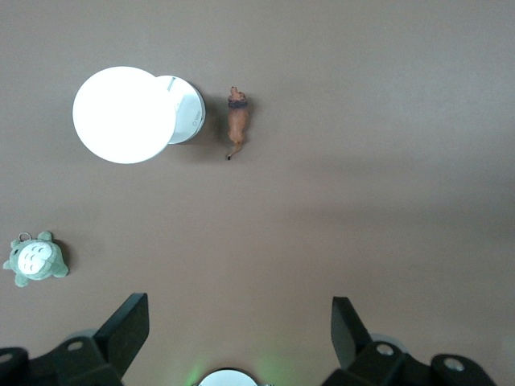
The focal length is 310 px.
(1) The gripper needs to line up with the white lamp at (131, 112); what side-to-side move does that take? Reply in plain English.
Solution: The left-right offset of the white lamp at (131, 112) with respect to the end effector is 5.6 in to the left.
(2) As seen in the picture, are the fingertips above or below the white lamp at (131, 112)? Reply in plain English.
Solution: In the picture, the fingertips are below the white lamp at (131, 112).
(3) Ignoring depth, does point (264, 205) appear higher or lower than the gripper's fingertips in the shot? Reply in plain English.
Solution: Point (264, 205) is higher in the shot.
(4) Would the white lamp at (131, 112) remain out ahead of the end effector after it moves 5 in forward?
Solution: yes
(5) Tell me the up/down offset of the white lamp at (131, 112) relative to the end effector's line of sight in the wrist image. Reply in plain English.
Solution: In the eye-in-hand camera, the up/down gap between the gripper's aim and the white lamp at (131, 112) is 5.6 in up.
